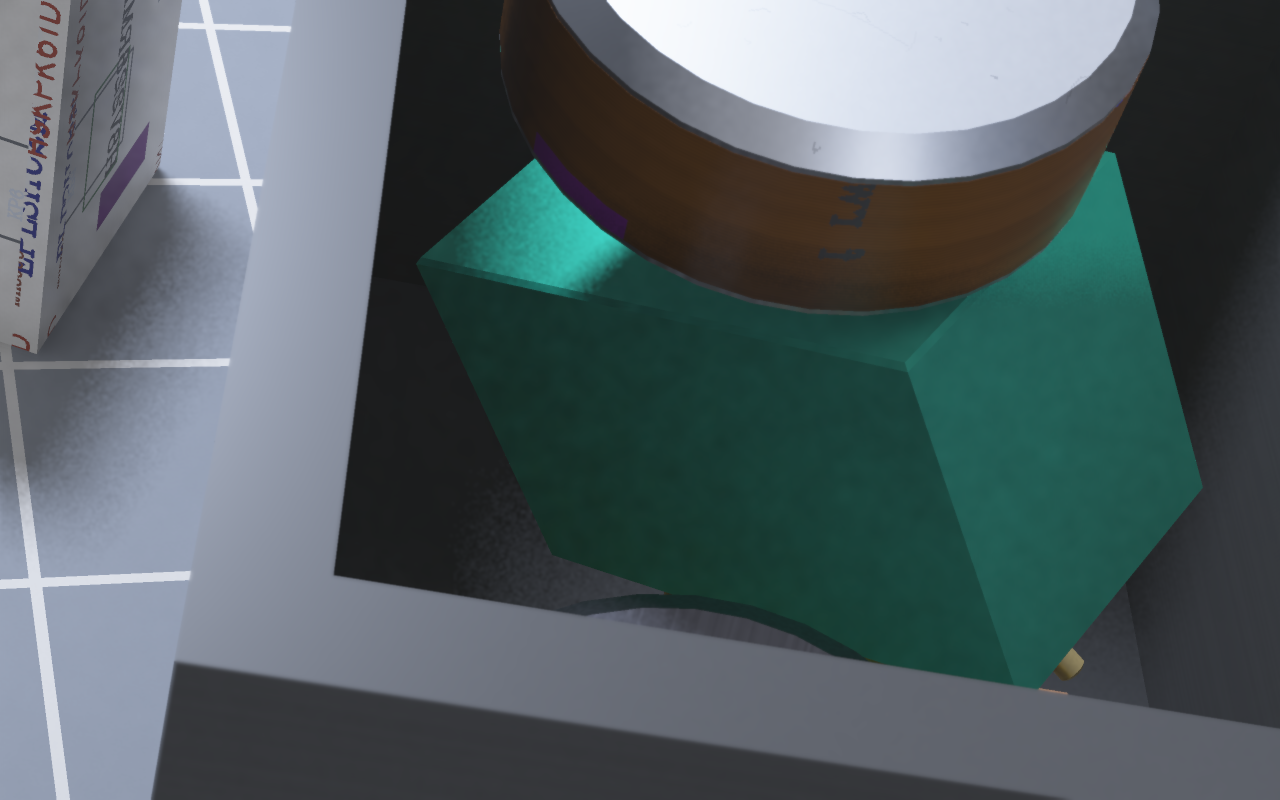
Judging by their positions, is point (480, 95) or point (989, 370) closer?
point (989, 370)

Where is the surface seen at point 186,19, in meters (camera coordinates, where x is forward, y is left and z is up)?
(0.578, 0.108, 0.091)

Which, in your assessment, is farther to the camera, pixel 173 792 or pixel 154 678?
pixel 154 678

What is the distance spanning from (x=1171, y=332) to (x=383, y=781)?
36.4 cm

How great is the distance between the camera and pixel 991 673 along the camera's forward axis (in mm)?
352

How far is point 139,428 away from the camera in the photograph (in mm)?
481

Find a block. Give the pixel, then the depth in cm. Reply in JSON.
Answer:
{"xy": [834, 432], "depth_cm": 33.9}

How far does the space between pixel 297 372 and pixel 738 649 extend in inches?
1.60

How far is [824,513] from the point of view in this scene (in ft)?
1.16

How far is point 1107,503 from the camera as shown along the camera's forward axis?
1.177 ft

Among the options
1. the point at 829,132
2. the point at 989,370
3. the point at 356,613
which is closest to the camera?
the point at 356,613

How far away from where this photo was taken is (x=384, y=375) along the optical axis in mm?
503

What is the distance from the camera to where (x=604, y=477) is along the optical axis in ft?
1.28

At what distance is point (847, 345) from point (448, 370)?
0.640ft

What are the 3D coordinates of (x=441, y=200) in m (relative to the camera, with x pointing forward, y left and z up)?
(0.510, 0.042, 0.042)

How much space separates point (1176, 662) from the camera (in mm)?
479

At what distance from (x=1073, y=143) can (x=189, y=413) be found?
9.32 inches

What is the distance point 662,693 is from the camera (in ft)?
0.57
